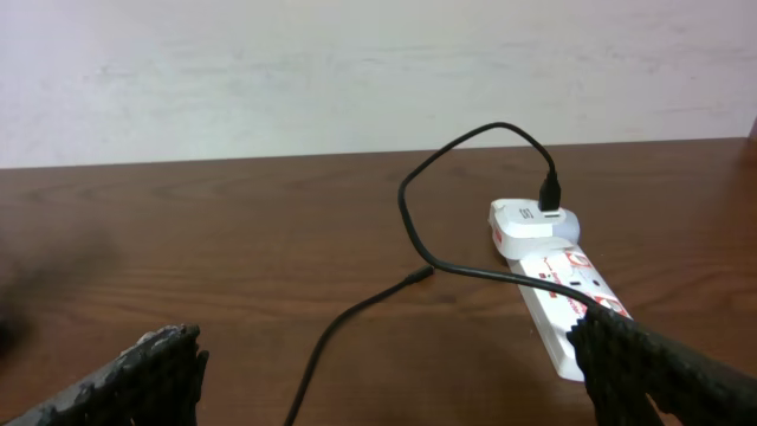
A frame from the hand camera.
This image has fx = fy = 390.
- gap fingertips the white adapter located at <535, 234>: 270 mm.
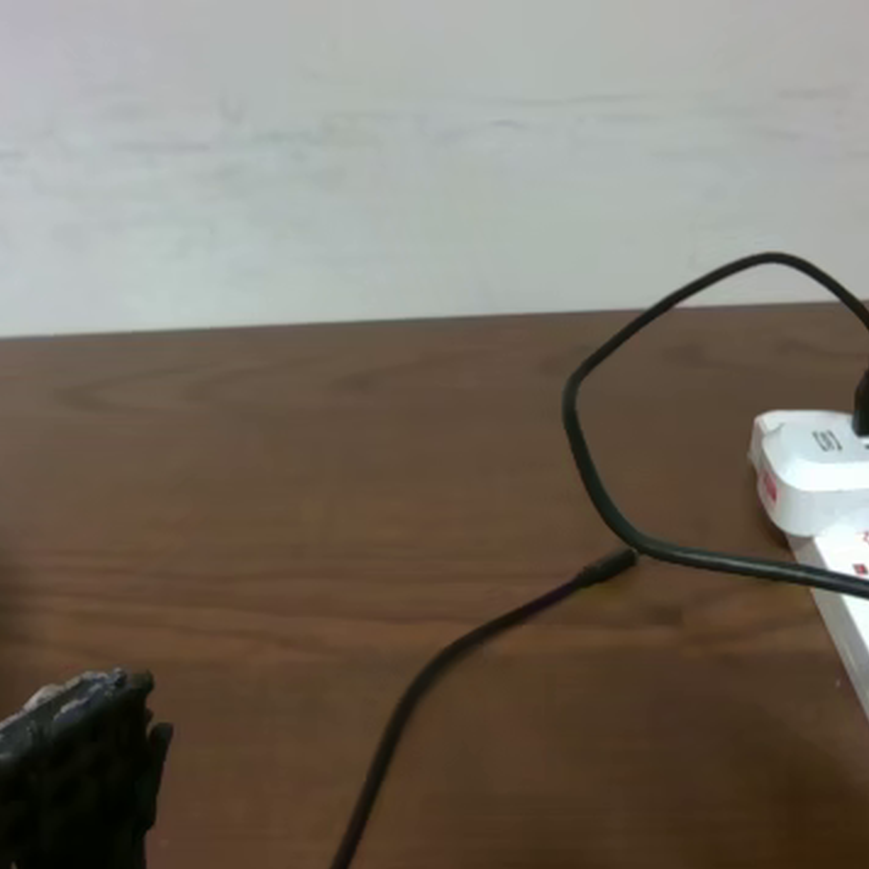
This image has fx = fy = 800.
- gap fingertips the white adapter located at <845, 484>: 271 mm.
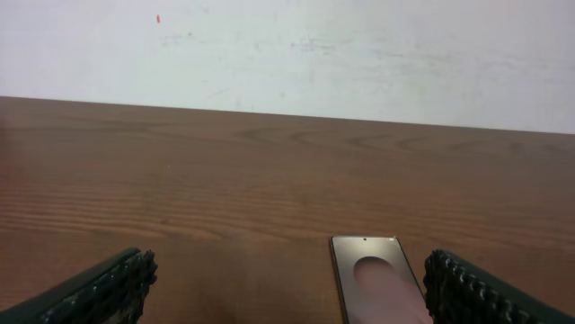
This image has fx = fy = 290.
- gap fingertips the phone located at <380, 292>: 217 mm.
